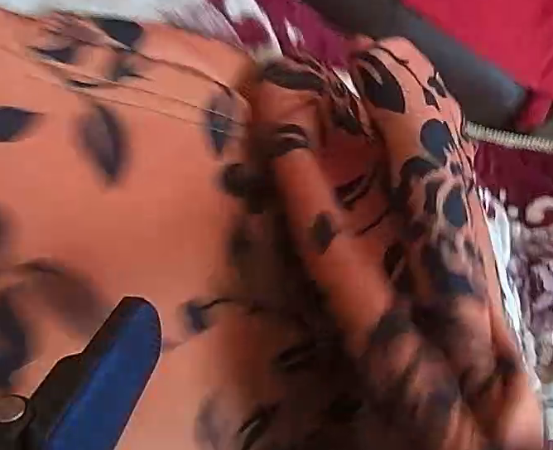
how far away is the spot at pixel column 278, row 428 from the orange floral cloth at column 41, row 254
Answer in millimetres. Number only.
93
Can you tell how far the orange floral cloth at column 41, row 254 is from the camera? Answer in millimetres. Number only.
129
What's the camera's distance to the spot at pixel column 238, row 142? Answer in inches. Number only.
7.1
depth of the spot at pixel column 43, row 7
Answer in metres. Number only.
0.165
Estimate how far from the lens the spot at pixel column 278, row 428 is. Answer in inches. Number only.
6.4
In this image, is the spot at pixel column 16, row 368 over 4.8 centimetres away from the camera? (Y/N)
Y.
